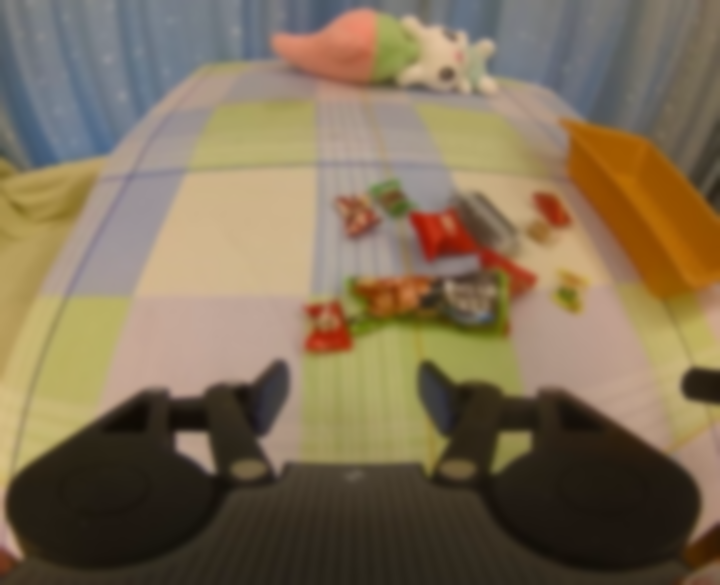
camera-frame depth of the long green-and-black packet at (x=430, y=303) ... 9.3in
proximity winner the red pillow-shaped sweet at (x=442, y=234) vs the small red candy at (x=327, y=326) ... the small red candy
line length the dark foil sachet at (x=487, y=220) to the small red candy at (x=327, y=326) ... 6.8in
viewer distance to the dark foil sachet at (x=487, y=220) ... 11.8in
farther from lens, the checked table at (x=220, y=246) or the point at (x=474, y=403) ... the checked table at (x=220, y=246)
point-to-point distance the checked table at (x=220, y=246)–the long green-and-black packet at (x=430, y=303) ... 7.2in
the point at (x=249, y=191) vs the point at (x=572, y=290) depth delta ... 2.6in
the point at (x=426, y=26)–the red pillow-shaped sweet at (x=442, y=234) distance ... 24.9in
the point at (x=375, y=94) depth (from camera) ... 19.7in
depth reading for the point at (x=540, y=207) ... 13.7in
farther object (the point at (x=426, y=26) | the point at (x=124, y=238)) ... the point at (x=426, y=26)
